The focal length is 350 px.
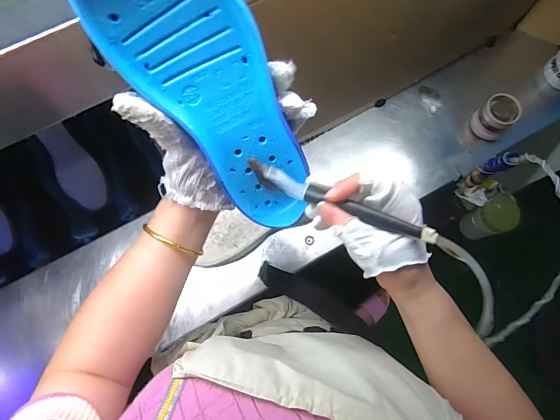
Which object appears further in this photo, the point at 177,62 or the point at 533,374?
the point at 533,374

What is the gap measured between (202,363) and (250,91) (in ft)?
0.688

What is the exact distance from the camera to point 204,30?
248 millimetres

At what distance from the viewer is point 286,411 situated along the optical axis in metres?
0.238

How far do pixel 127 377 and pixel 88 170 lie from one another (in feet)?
1.675

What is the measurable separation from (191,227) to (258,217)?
66mm

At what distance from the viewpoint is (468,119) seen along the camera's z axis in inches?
27.95

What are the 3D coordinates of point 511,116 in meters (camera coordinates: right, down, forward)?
(0.445, -0.181, 0.650)

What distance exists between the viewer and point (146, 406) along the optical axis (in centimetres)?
24.0

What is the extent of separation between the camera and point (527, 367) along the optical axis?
1.495 meters

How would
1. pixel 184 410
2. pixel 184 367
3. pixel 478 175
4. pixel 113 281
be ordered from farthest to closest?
1. pixel 478 175
2. pixel 113 281
3. pixel 184 367
4. pixel 184 410

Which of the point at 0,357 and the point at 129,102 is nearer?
the point at 129,102

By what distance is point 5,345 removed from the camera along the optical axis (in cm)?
67.5

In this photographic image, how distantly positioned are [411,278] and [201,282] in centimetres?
77.8

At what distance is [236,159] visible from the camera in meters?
0.306

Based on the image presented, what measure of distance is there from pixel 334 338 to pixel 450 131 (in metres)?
0.571

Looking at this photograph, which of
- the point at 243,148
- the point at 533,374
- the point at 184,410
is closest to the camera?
the point at 184,410

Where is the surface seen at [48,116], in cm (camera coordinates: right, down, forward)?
(-41.9, -17.0, 69.2)

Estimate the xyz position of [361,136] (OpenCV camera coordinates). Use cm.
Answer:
(17.0, -15.2, 72.1)

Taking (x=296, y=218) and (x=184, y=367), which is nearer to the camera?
(x=184, y=367)

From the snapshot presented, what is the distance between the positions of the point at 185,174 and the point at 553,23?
86.2 centimetres

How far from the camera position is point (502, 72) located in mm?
812

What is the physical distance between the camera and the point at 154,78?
25.5 centimetres
